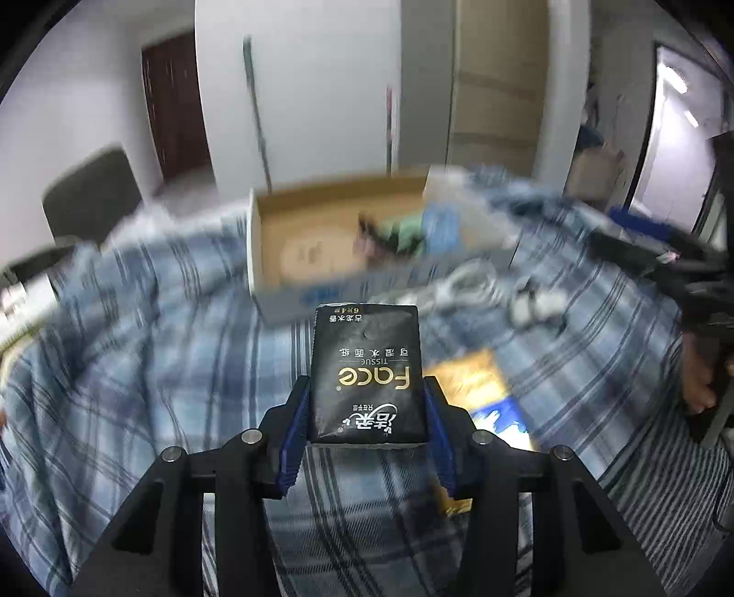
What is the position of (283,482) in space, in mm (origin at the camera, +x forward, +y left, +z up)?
(63, 22, -46)

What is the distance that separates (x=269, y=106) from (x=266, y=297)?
1.25 metres

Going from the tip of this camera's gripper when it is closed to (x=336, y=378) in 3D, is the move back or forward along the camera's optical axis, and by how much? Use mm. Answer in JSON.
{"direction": "back", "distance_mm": 22}

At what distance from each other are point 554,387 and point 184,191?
3660mm

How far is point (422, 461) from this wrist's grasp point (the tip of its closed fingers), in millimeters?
60

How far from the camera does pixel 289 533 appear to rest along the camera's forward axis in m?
0.11

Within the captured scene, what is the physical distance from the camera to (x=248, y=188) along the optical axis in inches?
47.60

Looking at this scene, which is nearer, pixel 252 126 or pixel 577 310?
pixel 577 310

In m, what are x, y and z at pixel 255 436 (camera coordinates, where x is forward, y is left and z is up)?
(0.073, 0.033, -0.037)

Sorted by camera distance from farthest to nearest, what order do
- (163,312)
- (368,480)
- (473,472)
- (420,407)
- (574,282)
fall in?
1. (574,282)
2. (163,312)
3. (368,480)
4. (420,407)
5. (473,472)

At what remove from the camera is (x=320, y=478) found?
134 mm

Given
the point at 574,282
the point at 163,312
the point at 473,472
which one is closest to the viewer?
the point at 473,472

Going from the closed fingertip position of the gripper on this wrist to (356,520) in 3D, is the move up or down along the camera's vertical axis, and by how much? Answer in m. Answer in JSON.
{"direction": "down", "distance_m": 0.073}

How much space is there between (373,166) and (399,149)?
0.17m

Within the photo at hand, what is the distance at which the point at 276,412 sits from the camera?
87 mm

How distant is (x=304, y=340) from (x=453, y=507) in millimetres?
150

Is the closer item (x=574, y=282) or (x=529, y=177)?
(x=574, y=282)

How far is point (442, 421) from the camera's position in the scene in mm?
84

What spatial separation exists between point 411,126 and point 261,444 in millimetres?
1426

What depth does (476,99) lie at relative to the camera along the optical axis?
0.79 metres

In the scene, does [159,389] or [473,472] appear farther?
[159,389]

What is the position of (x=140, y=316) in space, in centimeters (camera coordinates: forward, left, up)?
(18.7, 19.7, -0.5)

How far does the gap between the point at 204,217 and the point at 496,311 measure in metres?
0.42

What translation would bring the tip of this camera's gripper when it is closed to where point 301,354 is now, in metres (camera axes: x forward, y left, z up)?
(0.065, 0.046, 0.003)

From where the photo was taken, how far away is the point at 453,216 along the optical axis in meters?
0.26

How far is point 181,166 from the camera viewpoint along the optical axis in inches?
111.30

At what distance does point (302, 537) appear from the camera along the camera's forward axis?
4.23 inches
